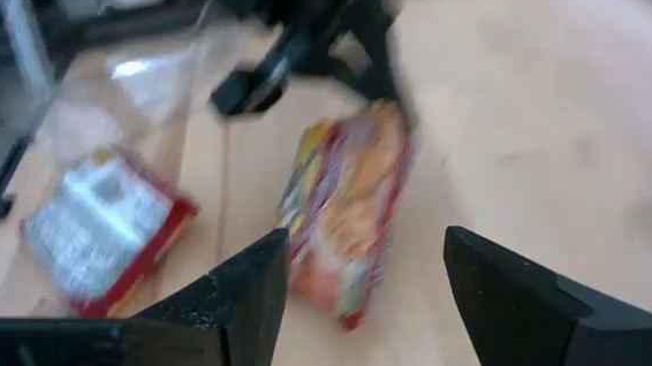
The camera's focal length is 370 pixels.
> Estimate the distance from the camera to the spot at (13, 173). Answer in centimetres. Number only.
37.8
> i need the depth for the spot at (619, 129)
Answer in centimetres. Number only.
29.8
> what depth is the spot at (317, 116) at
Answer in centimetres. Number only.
35.9
